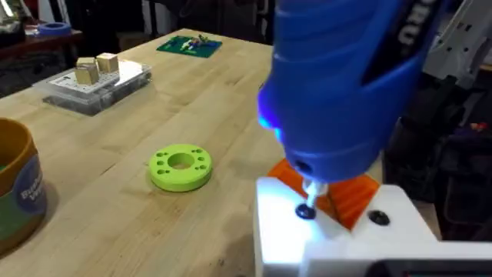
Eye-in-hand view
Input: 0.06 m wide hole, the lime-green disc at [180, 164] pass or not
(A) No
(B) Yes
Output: A
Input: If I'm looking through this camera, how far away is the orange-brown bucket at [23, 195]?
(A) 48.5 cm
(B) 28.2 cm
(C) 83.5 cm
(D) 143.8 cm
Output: B
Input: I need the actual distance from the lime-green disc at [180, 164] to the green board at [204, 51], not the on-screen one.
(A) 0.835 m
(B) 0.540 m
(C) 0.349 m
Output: B
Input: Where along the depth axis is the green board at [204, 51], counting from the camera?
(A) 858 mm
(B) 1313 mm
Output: A
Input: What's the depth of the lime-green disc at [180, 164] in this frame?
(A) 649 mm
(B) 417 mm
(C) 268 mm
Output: B
